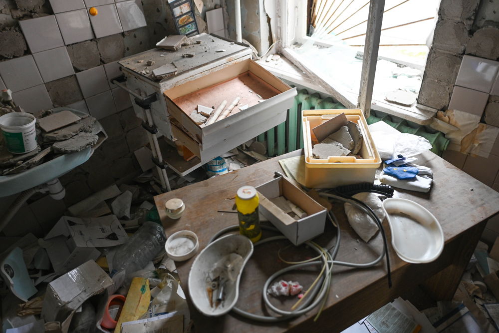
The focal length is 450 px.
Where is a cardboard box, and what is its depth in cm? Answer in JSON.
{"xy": [82, 240], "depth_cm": 213.2}
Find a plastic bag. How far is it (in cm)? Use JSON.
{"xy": [399, 144], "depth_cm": 166.7}
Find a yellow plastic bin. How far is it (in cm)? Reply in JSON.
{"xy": [338, 164], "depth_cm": 144.0}
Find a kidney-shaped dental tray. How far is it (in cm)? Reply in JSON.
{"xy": [208, 266], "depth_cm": 127.1}
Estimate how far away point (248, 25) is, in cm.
252.2
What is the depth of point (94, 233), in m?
2.19
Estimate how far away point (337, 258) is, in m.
1.31
